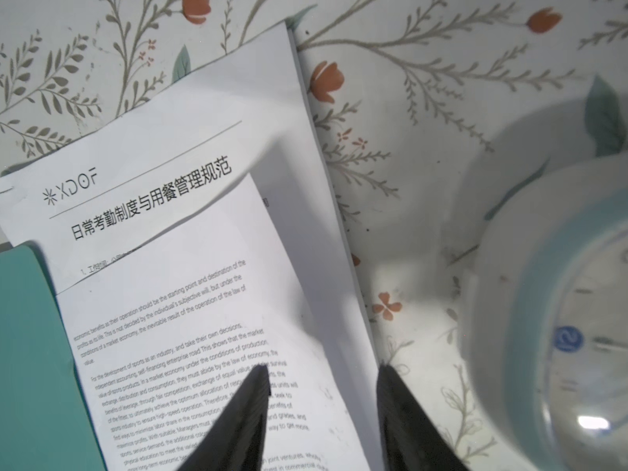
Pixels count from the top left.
Prompt: Which sideways direction, right or left, would bring the gripper nearer to the files at (212, 310) as the camera sees it?
Response: Left.

Prompt: If a tool must reach the files at (212, 310) from the side facing the clock at (613, 326), is that right or left, from the camera's view?
Response: Right.

Prompt: Suppose the clock at (613, 326) and the files at (212, 310) were shifted, keeping their distances from the camera, so it looked straight through both. Which would be in front, the files at (212, 310) or the clock at (613, 326)?
Response: The clock.

